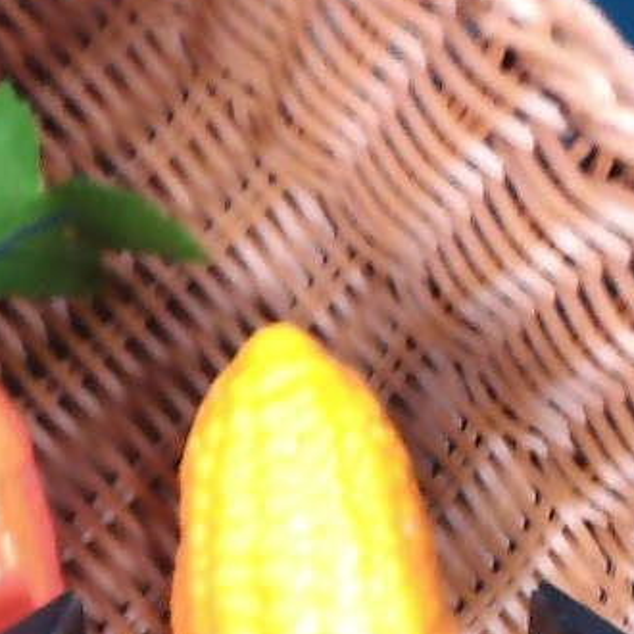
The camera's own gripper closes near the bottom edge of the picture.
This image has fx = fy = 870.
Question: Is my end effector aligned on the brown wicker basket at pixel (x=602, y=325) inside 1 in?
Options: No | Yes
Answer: No

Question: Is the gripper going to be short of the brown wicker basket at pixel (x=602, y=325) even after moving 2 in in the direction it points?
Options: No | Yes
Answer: No

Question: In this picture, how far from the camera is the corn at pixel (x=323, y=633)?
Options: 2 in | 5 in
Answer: 5 in

